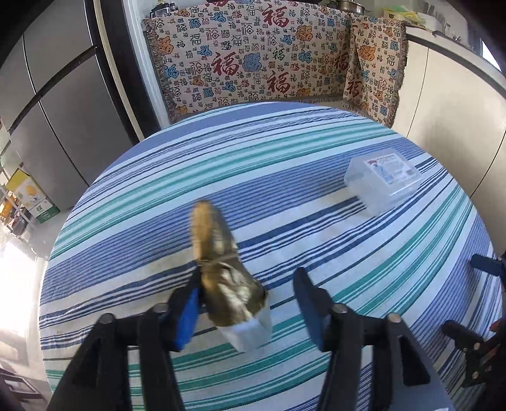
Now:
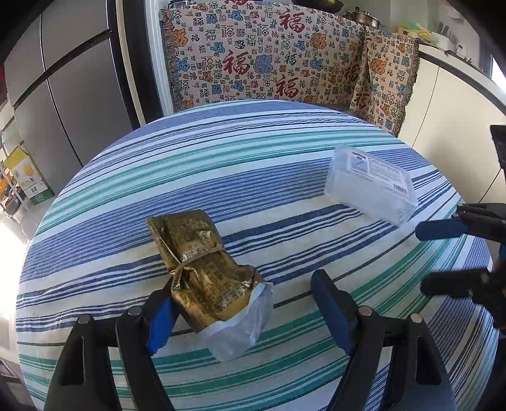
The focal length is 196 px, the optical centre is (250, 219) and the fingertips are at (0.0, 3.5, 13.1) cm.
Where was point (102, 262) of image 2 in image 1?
[117, 281]
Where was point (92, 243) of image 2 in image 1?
[105, 264]
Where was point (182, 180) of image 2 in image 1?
[182, 197]
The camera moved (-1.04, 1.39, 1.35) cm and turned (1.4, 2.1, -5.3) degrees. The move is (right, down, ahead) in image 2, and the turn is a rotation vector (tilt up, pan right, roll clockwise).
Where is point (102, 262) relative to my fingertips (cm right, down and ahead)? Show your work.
In image 1: (117, 281)
Lens distortion: too large to triangulate
Estimated depth ≈ 13.1 cm
Right of the camera ≈ -12.9 cm
Down from the camera ≈ 3.7 cm
Offset = (right, down, depth) - fingertips = (-12.9, 3.7, 13.1) - (0.0, 3.5, 13.1) = (-12.9, 0.2, 0.0) cm
Between the fingers? no
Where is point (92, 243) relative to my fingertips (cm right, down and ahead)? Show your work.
In image 1: (105, 264)
Lens distortion: too large to triangulate
Estimated depth ≈ 14.2 cm
Right of the camera ≈ -15.2 cm
Down from the camera ≈ 2.3 cm
Offset = (right, down, depth) - fingertips = (-15.2, 2.3, 14.2) - (0.0, 3.5, 13.1) = (-15.2, -1.2, 1.1) cm
Between the fingers? no
